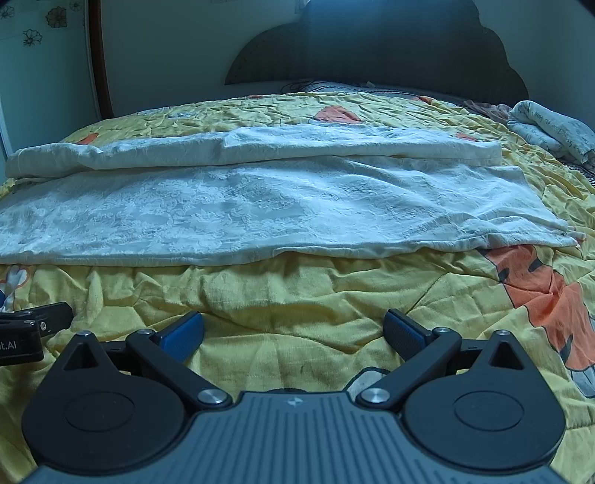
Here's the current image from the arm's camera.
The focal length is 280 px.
[request] I need to know: is the spot at pixel (165, 206) over 41 cm from the camera?
[reply] no
[request] I'd like the distance from the camera to the spot at pixel (367, 371). Use a full sentence.
[reply] In this image, the depth of the spot at pixel (367, 371) is roughly 11.5 cm.
[request] How far back from the lens is the spot at pixel (473, 66)? Use a full sentence.
[reply] The depth of the spot at pixel (473, 66) is 116.0 cm.
[request] Depth to the spot at pixel (75, 232), please. Use a full sentence.
[reply] From where the picture was taken, the spot at pixel (75, 232) is about 20.1 cm away.
[request] is the spot at pixel (189, 282) behind the spot at pixel (427, 187) depth-wise
[reply] no
[request] Can you tell how far the spot at pixel (208, 270) is from the camera? Use a full sentence.
[reply] Seen from the camera, the spot at pixel (208, 270) lies at a depth of 16.6 cm.
